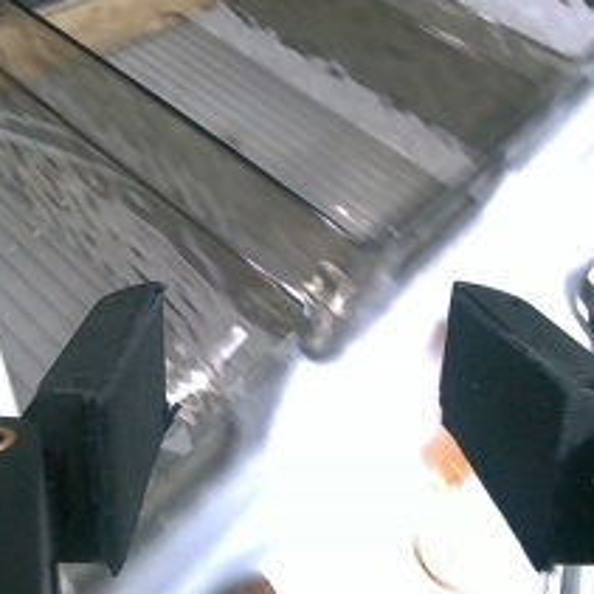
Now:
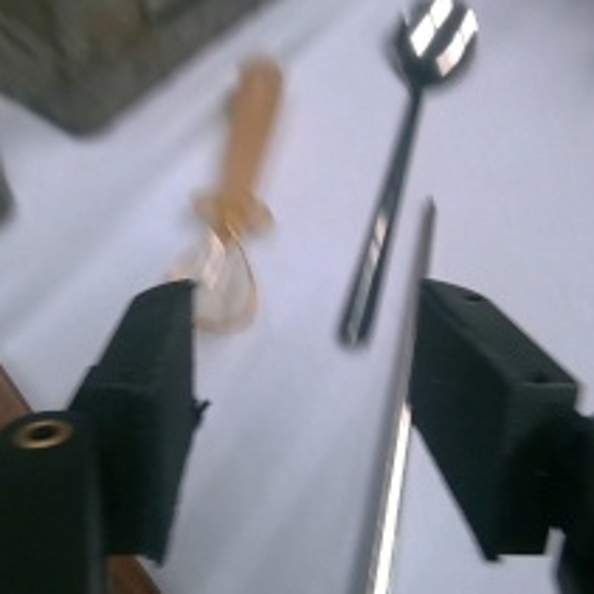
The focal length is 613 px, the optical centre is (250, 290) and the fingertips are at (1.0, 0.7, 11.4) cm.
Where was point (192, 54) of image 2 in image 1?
[404, 283]
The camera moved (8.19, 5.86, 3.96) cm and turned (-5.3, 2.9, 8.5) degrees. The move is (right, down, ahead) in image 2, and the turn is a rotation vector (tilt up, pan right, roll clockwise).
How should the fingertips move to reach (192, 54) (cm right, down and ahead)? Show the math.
Same point in image 1: (404, 283)
Lens distortion: small
Corrected for the turn = (404, 283) rotated by (5.3, -2.9, -8.5) degrees = (366, 206)
Shift in x = 366 - 192 = 174 px
Pixels from centre = 366 - 250 = 116 px
Depth = (focal length × move right - pixels from centre × move ahead) / shift = (613 × 8.19 - 116 × 3.96) / 174 = (5020.47 - 459.36) / 174 = 4561.11 / 174 = 26.2 cm
Right of the camera = (x - centre x) × depth / focal length = (192 - 250) × 26.2 / 613 = -2.5 cm
Down from the camera = (y - centre y) × depth / focal length = (54 - 290) × 26.2 / 613 = -10.1 cm
From the fingertips = (right, down, depth) - fingertips = (-2.5, -10.1, 26.2) - (1.0, 0.7, 11.4) = (-3.5, -10.8, 14.8) cm
Would the fingertips close on that exact spot? no
